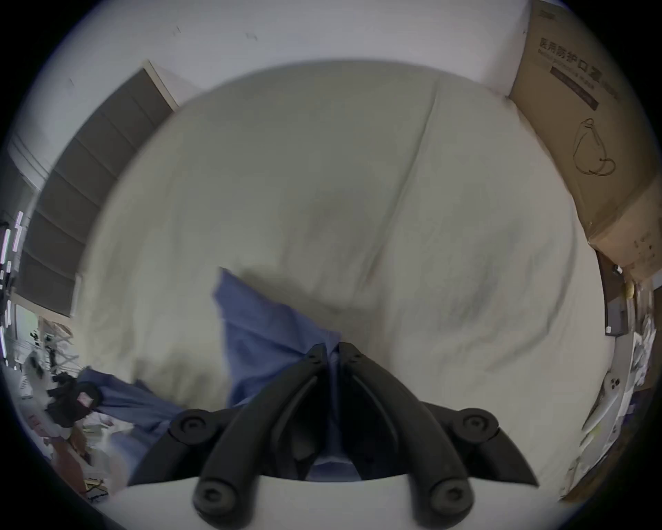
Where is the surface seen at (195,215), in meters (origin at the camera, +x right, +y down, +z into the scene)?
(-0.186, -0.068, 0.223)

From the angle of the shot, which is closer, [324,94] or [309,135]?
[309,135]

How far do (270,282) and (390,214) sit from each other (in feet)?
0.44

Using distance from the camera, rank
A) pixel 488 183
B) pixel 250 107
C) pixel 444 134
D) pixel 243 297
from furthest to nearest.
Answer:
1. pixel 250 107
2. pixel 444 134
3. pixel 488 183
4. pixel 243 297

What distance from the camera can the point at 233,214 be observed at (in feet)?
0.69

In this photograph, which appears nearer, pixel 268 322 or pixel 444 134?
pixel 268 322

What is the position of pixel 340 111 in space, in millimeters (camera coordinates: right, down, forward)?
(16, -251, 257)

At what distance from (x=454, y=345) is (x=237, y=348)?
19.3 cm

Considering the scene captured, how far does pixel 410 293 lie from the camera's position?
157 mm

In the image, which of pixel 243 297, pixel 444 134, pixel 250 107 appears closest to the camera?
pixel 243 297

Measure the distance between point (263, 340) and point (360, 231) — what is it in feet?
0.43

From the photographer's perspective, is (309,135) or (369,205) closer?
(369,205)

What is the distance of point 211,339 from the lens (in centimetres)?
16.7

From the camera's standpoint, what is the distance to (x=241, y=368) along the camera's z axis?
0.484 feet

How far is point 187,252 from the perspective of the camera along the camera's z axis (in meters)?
0.20

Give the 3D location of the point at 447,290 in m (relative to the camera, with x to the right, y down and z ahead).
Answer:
(0.104, 0.022, 0.153)

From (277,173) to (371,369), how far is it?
231 mm

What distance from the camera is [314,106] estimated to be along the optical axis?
0.28m

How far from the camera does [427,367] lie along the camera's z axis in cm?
13.6

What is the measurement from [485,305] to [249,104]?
0.56m

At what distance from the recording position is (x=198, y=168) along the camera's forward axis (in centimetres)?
26.4

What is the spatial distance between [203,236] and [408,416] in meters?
0.26

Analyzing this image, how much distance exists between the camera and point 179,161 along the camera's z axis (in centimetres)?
29.3
